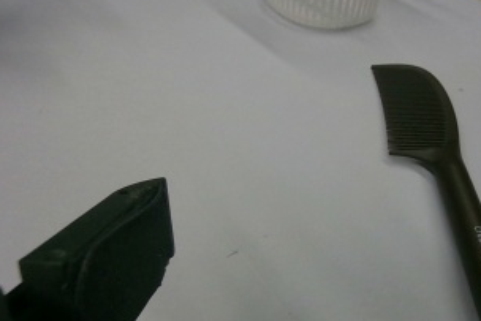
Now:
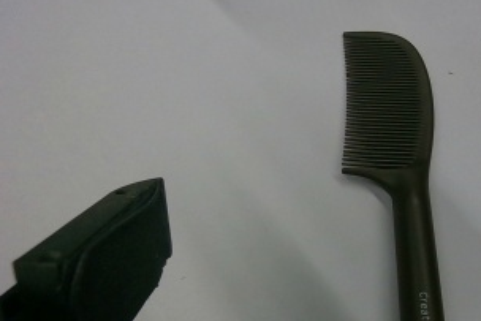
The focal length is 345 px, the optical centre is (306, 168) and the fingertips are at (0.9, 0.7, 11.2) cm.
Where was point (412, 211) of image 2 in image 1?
[453, 174]
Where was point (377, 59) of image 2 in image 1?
[401, 80]
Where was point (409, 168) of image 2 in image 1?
[442, 146]
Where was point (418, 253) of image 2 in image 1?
[465, 202]
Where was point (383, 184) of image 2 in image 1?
[423, 160]
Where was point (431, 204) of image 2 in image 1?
[467, 171]
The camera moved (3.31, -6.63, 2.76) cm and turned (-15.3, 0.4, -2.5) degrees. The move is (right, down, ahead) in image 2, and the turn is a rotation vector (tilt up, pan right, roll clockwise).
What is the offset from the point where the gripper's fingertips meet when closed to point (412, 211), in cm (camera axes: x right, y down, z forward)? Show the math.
In image 1: (453, 174)
Lens distortion: small
Corrected for the turn = (453, 174) rotated by (15.3, -0.4, 2.5) degrees = (456, 87)
Parallax in y = 87 - 211 = -124 px
Pixels from centre = 87 - 168 = -81 px
Depth = (focal length · move down - pixels from centre · move ahead) / parallax = (345 · (-6.63) - (-81) · 2.76) / (-124) = (-2287.35 - (-223.56)) / (-124) = -2063.79 / (-124) = 16.6 cm
Right of the camera = (x - centre x) · depth / focal length = (412 - 306) · 16.6 / 345 = 5.1 cm
Down from the camera = (y - centre y) · depth / focal length = (211 - 168) · 16.6 / 345 = 2.1 cm
From the fingertips = (right, down, depth) - fingertips = (5.1, 2.1, 16.6) - (0.9, 0.7, 11.2) = (4.2, 1.4, 5.4) cm
Between the fingers? no
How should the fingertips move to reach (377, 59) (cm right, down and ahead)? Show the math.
In image 1: (401, 80)
Lens distortion: small
Corrected for the turn = (401, 80) rotated by (15.3, -0.4, 2.5) degrees = (415, -23)
Parallax in y = -23 - 59 = -82 px
Pixels from centre = -23 - 168 = -191 px
Depth = (focal length · move down - pixels from centre · move ahead) / parallax = (345 · (-6.63) - (-191) · 2.76) / (-82) = (-2287.35 - (-527.16)) / (-82) = -1760.19 / (-82) = 21.5 cm
Right of the camera = (x - centre x) · depth / focal length = (377 - 306) · 21.5 / 345 = 4.4 cm
Down from the camera = (y - centre y) · depth / focal length = (59 - 168) · 21.5 / 345 = -6.8 cm
From the fingertips = (right, down, depth) - fingertips = (4.4, -6.8, 21.5) - (0.9, 0.7, 11.2) = (3.5, -7.5, 10.3) cm
Between the fingers? no
